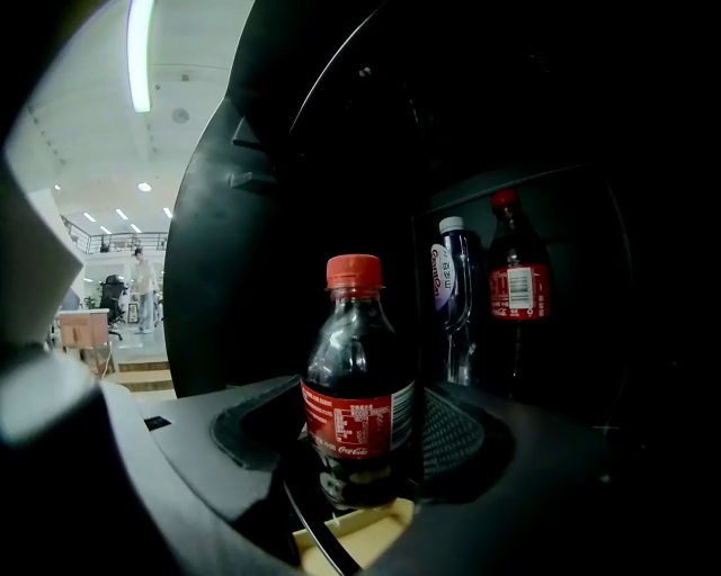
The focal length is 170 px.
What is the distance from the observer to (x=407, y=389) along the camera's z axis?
69 millimetres

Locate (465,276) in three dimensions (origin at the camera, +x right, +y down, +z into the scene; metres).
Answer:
(0.110, -0.017, 0.156)

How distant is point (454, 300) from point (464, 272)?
0.031 metres

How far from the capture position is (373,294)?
3.28 inches

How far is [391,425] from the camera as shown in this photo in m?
0.063

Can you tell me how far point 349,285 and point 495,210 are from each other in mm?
187

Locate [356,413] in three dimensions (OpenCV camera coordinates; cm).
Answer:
(-0.1, 4.8, 5.9)

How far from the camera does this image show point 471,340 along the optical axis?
6.16 inches

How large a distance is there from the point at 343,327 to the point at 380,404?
37mm

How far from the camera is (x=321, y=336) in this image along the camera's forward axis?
79 mm

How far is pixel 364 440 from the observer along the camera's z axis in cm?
6.0

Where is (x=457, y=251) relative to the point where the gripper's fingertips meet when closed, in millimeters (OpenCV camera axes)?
(110, -96, 52)

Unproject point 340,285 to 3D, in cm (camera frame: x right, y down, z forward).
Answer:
(-0.9, -0.3, 8.0)

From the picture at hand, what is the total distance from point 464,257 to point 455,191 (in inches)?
4.60

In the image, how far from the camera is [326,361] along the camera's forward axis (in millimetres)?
70

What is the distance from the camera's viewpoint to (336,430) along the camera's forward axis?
2.37 inches

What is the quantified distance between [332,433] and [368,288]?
2.72 inches

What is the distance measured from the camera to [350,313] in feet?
0.261
